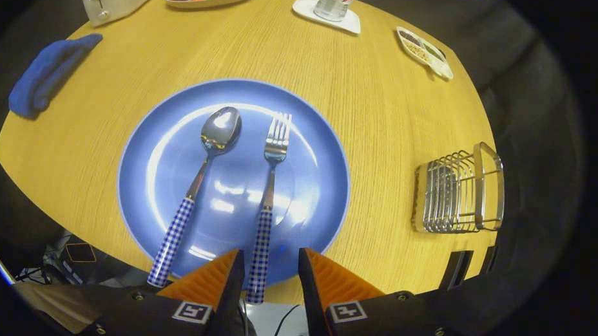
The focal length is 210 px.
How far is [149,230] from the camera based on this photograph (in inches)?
5.20

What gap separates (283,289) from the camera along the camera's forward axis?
16.1 centimetres

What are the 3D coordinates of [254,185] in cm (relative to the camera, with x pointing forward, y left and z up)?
(17.8, 3.8, -1.8)

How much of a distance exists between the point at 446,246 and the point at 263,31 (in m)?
0.436

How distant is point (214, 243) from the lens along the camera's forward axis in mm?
155

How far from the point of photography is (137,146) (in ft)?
0.460

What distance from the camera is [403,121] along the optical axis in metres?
0.252

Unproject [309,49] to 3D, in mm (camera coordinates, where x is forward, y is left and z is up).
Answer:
(259, -20, 194)

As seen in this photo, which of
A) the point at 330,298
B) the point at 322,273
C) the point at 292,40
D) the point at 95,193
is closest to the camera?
the point at 330,298

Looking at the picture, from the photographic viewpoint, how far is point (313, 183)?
0.618ft

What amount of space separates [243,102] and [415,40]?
0.498 meters

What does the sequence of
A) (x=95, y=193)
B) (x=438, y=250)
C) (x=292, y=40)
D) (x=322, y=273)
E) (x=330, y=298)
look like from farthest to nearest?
(x=292, y=40), (x=438, y=250), (x=95, y=193), (x=322, y=273), (x=330, y=298)

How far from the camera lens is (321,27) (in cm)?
29.1

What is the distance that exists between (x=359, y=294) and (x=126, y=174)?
184 millimetres

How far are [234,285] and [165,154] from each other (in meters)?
0.138

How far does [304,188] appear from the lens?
0.610ft

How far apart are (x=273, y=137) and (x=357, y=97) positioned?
0.132m

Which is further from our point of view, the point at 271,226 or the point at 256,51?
the point at 256,51

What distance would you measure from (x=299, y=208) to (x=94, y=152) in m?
0.229

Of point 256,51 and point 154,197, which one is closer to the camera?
point 154,197

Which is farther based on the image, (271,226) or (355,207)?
(355,207)

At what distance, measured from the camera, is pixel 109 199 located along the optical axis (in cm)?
14.2

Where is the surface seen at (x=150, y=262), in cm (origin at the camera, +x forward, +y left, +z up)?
(13.8, 13.2, -10.0)
